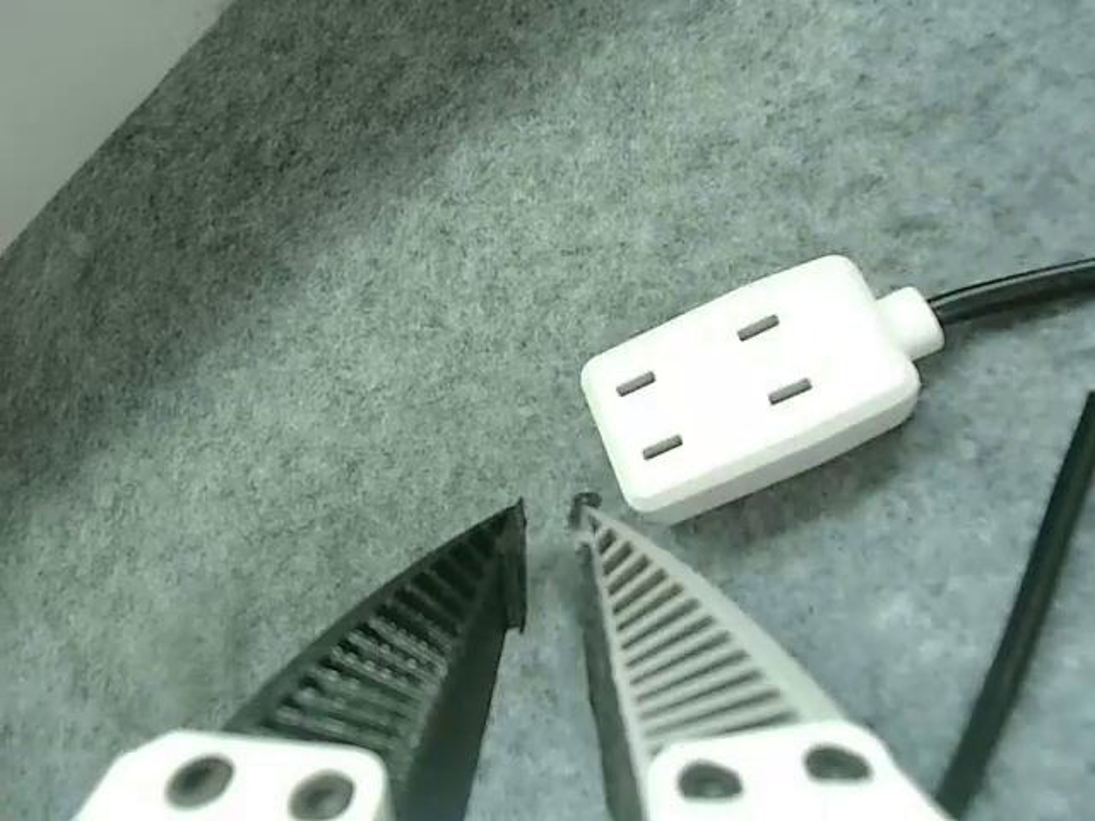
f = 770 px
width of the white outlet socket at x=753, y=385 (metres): 0.032
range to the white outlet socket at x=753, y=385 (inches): 4.8
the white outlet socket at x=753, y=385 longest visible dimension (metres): 0.055
